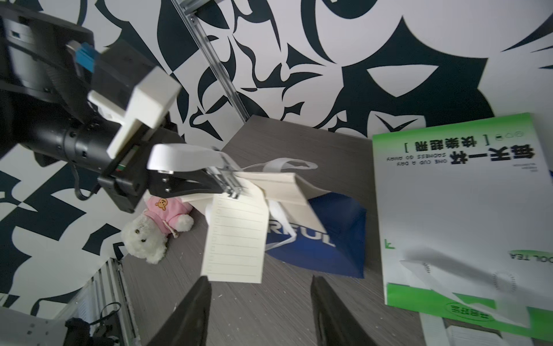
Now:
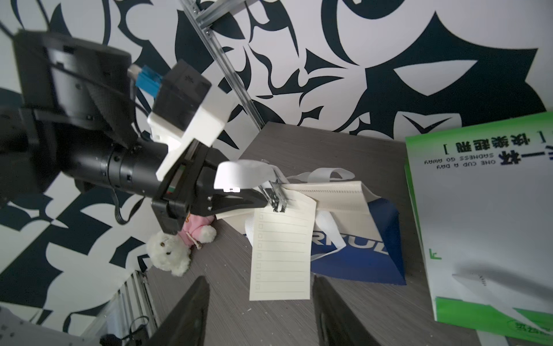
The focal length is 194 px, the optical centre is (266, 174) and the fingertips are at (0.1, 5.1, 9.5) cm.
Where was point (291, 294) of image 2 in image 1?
[244, 277]
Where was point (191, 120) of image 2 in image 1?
[129, 100]
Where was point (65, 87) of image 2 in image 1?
[21, 57]
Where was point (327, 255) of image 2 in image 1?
[284, 244]
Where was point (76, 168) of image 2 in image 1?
[33, 140]
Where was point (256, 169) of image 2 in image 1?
[195, 153]
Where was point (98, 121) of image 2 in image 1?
[55, 94]
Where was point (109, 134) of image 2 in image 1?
[66, 108]
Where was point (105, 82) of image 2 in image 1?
[55, 56]
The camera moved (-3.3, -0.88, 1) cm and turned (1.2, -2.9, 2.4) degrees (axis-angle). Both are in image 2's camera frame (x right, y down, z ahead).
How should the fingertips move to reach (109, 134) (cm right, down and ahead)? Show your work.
Match in image 1: (66, 108)
Lens distortion: small
With the camera's turn undone = (66, 108) rotated by (-1.2, 2.9, -2.4) degrees = (84, 123)
Disparity in x = 84 − 109 = -25 px
Pixels from centre = 84 − 266 = -182 px
Depth = (focal length × move right − pixels from centre × move ahead) / disparity = (194 × (-3.3) − (-182) × 1) / (-25) = (-640.2 − (-182)) / (-25) = -458.2 / (-25) = 18.3 cm
Right of the camera ≈ -14.8 cm
Down from the camera ≈ -3.5 cm
From the fingertips = (right, down, depth) − fingertips = (-14.8, -3.5, 18.3) − (0.1, 5.1, 9.5) = (-14.9, -8.6, 8.8) cm
Would closing now pinch that exact spot? no
